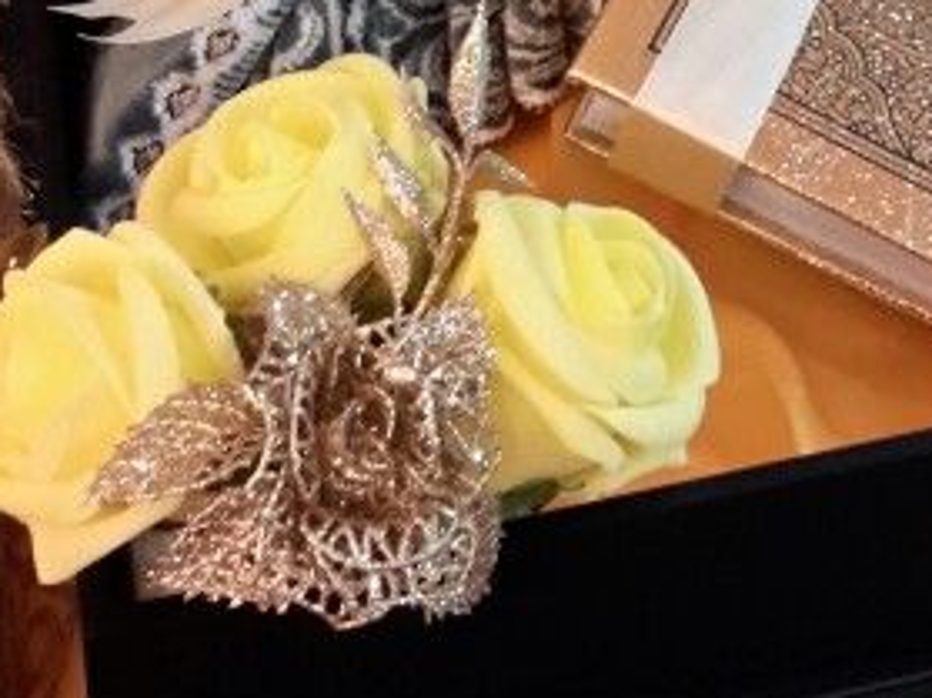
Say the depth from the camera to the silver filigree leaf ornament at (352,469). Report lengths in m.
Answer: About 0.630 m from the camera.
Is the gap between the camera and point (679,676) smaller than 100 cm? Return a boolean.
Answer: True
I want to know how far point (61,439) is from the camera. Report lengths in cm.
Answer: About 63.4 cm from the camera.
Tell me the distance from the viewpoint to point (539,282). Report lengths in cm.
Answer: Point (539,282) sits about 65.5 cm away.
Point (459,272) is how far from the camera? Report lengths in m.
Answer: Somewhere near 0.664 m.
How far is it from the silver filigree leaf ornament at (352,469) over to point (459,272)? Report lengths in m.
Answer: roughly 0.051 m
